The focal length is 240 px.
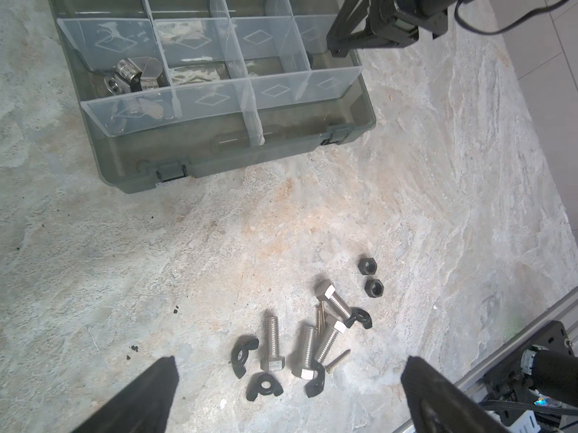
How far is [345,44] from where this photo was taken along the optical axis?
0.907 ft

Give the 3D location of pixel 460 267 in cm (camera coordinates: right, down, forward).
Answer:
(27.1, 7.7, 37.5)

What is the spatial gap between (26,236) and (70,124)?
10.9cm

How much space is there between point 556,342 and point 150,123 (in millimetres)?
677

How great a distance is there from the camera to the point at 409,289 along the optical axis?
1.108 ft

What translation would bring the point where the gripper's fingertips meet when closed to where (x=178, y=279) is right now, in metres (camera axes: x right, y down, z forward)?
(-0.115, 0.006, 0.161)

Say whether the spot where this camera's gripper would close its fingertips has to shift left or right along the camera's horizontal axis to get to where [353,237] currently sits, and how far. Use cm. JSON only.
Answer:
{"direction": "right", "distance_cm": 8.7}

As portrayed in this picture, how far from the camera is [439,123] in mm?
416

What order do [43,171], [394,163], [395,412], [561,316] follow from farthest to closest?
[561,316] > [394,163] > [395,412] > [43,171]

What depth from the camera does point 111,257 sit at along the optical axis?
23.7 cm

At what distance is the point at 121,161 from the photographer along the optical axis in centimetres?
25.4

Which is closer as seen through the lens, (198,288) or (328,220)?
(198,288)

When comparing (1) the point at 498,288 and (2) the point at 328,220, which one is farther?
(1) the point at 498,288

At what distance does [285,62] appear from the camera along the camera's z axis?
1.042ft

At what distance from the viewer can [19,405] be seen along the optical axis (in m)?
0.196

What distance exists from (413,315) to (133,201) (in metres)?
0.374

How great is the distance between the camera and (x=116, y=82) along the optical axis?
0.255m

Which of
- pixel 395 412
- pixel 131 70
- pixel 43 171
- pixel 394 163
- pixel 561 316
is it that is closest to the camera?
pixel 43 171

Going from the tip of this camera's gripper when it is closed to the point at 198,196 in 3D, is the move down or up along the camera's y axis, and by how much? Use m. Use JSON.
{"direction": "up", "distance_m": 0.076}

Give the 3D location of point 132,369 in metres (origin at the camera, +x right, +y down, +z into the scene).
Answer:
(-0.150, 0.137, 0.224)

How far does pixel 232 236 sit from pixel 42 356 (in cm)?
19.2

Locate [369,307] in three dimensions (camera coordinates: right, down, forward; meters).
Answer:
(0.106, 0.114, 0.314)

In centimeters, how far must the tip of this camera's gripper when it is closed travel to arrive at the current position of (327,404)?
24.3

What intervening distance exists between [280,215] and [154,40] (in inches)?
8.21

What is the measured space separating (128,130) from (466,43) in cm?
59.6

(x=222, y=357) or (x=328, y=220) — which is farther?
(x=328, y=220)

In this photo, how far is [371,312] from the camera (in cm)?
31.4
